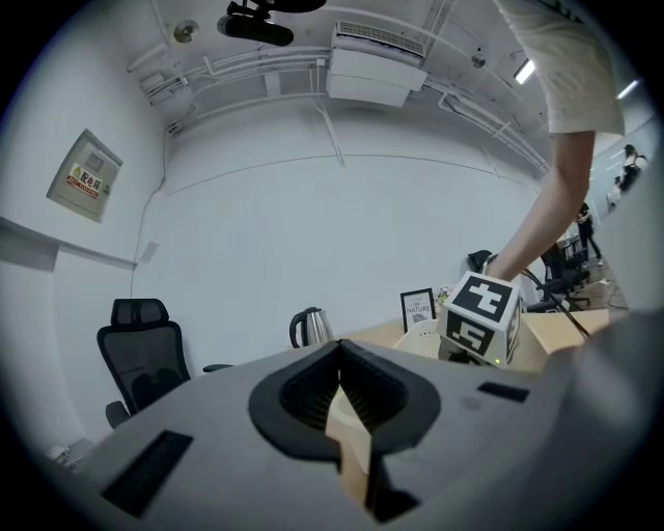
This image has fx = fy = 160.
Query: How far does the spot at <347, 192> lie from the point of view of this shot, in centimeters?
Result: 112.3 cm
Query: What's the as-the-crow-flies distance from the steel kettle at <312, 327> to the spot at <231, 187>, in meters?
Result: 1.192 m
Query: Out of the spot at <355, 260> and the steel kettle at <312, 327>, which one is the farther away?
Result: The spot at <355, 260>
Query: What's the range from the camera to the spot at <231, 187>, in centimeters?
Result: 103.5 cm
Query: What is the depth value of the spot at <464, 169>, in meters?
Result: 1.370 m
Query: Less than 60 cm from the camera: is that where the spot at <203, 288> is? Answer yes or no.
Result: No
